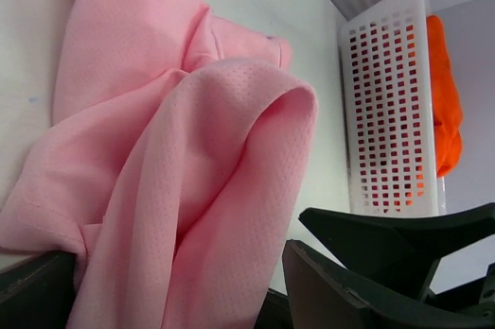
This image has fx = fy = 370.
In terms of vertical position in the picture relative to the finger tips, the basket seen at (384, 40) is further up.
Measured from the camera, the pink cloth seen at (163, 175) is 11 cm away.
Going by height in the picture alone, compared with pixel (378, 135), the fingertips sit lower.
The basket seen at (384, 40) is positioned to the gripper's right.
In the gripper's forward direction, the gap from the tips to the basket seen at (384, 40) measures 36 cm.
